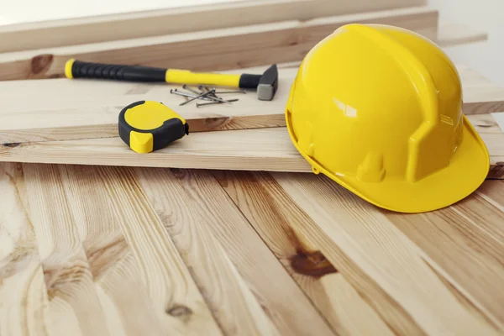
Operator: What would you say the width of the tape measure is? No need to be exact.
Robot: 8 centimeters
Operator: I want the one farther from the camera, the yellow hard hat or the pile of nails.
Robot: The pile of nails
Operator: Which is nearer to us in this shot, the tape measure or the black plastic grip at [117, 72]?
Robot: The tape measure
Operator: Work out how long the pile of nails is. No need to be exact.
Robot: 10 centimeters
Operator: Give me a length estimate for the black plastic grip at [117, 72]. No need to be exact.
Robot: 13 centimeters
